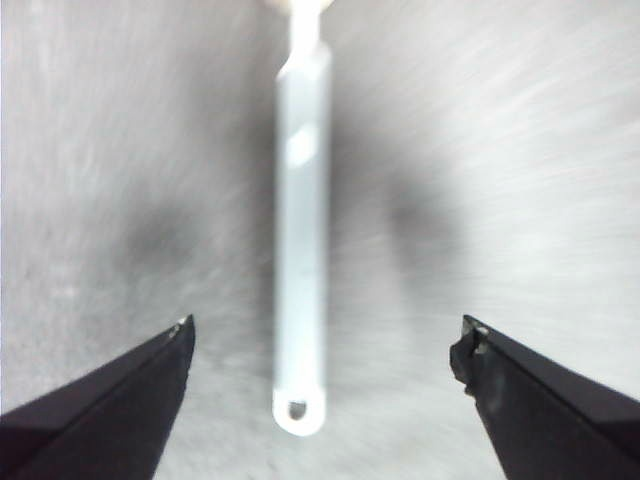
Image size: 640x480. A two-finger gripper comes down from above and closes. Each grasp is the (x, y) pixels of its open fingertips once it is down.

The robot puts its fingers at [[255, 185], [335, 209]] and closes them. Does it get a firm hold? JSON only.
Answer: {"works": true}

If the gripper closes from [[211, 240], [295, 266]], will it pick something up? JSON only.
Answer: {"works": false, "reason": "finger_hits_object"}

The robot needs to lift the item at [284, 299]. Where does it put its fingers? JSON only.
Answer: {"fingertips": [[257, 206], [337, 209]]}

